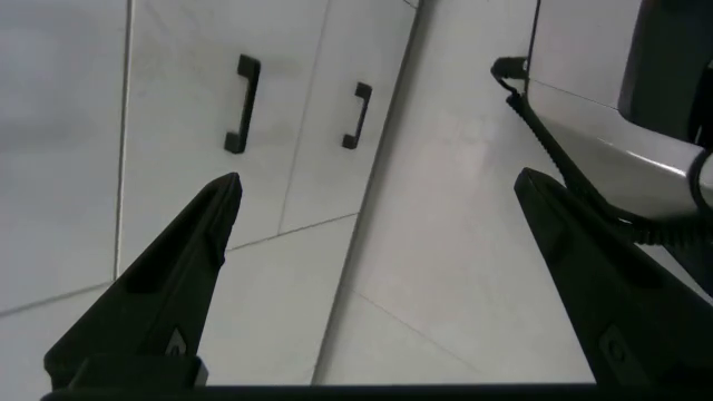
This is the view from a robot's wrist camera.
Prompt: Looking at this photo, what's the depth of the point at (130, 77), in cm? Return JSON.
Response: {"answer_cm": 29.0}

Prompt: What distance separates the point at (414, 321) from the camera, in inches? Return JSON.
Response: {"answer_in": 30.5}

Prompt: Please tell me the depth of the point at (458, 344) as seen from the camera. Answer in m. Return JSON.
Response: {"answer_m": 0.726}

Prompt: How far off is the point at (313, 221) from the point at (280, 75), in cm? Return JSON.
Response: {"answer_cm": 21.6}

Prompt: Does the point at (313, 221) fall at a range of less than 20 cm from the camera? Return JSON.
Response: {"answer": false}

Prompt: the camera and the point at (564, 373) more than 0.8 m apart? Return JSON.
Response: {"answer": false}

